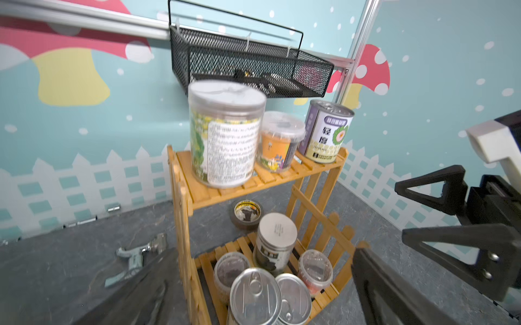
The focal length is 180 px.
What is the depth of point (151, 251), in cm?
40.6
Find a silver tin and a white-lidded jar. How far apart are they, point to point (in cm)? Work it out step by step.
Silver tin: at (256, 298), depth ≈ 25.6 cm
White-lidded jar: at (226, 104), depth ≈ 17.0 cm
Gap in the image plane ≈ 23.4 cm
Depth gap = 25.6 - 17.0 = 8.6 cm
Total distance = sqrt(gap in the image plane^2 + depth gap^2) = sqrt(23.4^2 + 8.6^2) = 24.9 cm
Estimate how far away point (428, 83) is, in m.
0.569
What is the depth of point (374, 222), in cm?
63.1
